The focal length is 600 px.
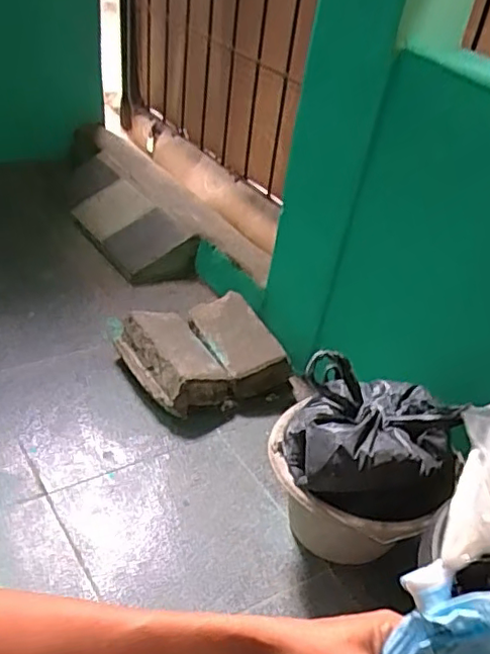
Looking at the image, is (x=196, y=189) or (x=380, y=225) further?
(x=196, y=189)

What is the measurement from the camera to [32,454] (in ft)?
3.00

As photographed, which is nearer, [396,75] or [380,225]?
[396,75]

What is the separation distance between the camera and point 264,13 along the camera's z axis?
1.39 m

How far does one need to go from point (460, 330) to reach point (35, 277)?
87.6cm

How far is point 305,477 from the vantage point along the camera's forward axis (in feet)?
2.34

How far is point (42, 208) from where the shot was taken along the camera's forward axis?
169.9 centimetres

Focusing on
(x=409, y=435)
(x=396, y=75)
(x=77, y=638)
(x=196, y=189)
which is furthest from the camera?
(x=196, y=189)

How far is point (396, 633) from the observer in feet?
1.09

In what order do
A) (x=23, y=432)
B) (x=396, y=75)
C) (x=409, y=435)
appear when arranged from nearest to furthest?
1. (x=409, y=435)
2. (x=396, y=75)
3. (x=23, y=432)

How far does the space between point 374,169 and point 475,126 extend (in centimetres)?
16.5

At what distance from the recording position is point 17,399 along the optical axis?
1.02 meters

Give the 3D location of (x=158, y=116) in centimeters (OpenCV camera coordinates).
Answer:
(-24.5, -54.5, 184.4)

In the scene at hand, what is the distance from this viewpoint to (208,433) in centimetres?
100.4

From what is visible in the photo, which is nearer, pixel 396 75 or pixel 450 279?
pixel 396 75

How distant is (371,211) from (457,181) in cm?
14.1

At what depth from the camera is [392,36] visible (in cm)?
87.3

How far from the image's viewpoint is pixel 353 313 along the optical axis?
109.4 centimetres

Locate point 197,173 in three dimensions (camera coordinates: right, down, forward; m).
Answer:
(-0.125, -0.361, 1.664)

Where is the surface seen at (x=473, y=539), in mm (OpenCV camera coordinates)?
(134, 125, 340)

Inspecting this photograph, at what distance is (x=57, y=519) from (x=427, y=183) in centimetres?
70.0

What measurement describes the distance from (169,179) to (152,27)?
17.36 inches

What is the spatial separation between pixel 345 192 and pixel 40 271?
0.70m
